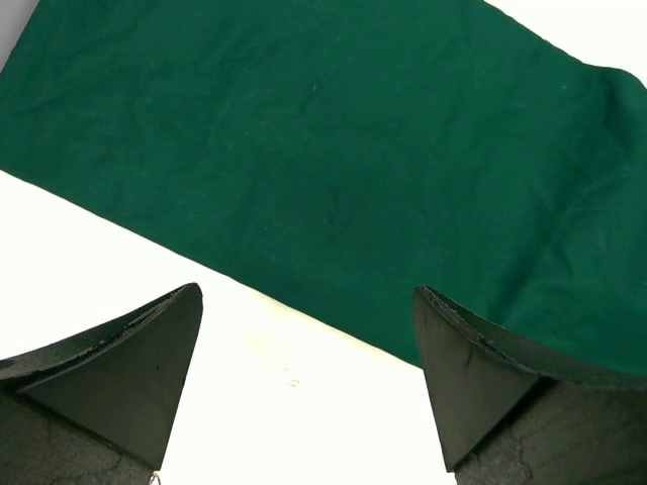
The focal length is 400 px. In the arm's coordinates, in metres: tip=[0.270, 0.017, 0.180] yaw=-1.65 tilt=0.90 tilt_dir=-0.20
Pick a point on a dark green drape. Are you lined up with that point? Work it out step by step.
Dark green drape: pixel (342, 154)
Where the gripper would land if lowered straight down: (284, 270)
Gap right in the image: about 0.044 m
Gap up in the image: about 0.094 m
Image right, in the arm's axes = (cos(yaw), sin(yaw)) = (cos(-1.65), sin(-1.65)) = (-0.079, -0.997)
Image up, in the arm's axes = (-sin(yaw), cos(yaw)) = (0.997, -0.079)
Move = gap right * image right + gap up * image up = 0.044 * (-0.079, -0.997) + 0.094 * (0.997, -0.079) = (0.090, -0.051) m
Goal = tip + move = (0.270, 0.017) + (0.090, -0.051) = (0.360, -0.034) m
Distance to move = sqrt(0.090^2 + (-0.051)^2) = 0.103 m
Lined up (within 0.02 m)? 0.103 >= 0.02, so no
